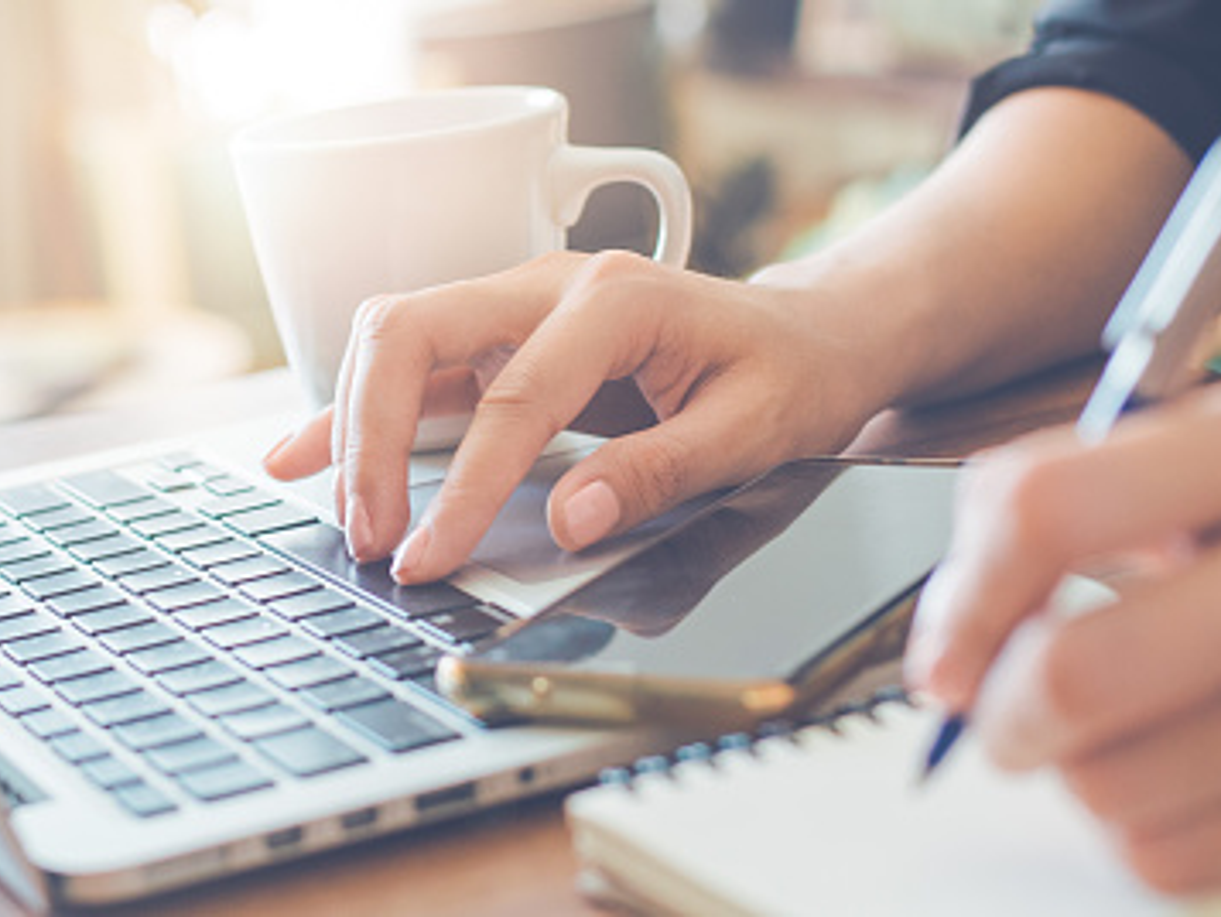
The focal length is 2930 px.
**The laptop keyboard or the blue pen located at [1195, 272], which one's closer?
1. the laptop keyboard
2. the blue pen**
2.

**The smartphone or the white coffee mug, which one's closer?
1. the white coffee mug
2. the smartphone**
2.

**Next, the distance between the laptop keyboard located at [172, 627] and the white coffee mug located at [422, 203].
1. 56.0 cm
2. 17.6 cm
3. 99.8 cm
4. 31.4 cm**
2.

